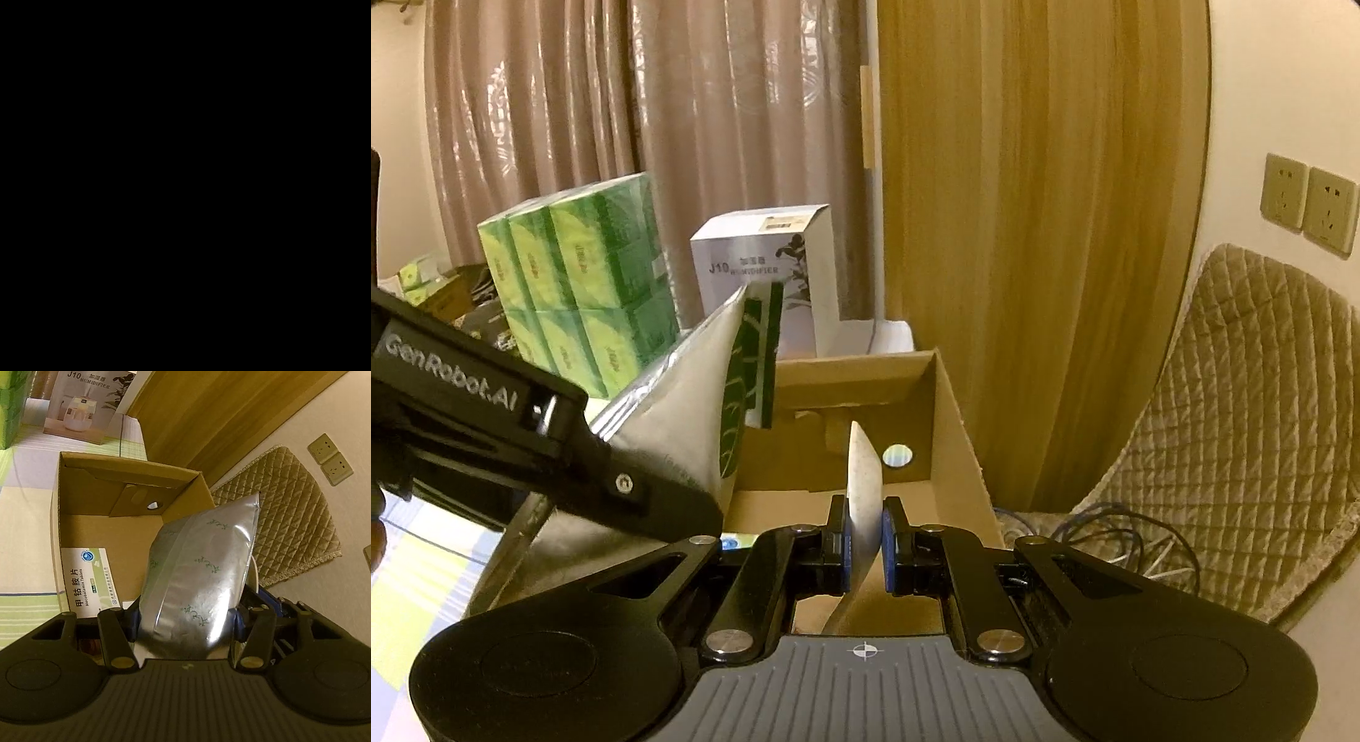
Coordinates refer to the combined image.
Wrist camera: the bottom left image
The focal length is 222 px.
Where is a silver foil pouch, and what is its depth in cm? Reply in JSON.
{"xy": [201, 576], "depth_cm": 11.6}
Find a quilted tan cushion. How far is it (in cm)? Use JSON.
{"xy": [287, 523], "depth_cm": 63.2}
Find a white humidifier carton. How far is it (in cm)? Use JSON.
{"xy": [88, 402], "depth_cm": 30.5}
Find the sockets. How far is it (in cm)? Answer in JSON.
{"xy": [329, 458], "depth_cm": 55.9}
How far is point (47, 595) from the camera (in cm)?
24.6
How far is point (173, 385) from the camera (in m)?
0.456
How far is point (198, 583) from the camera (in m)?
0.116
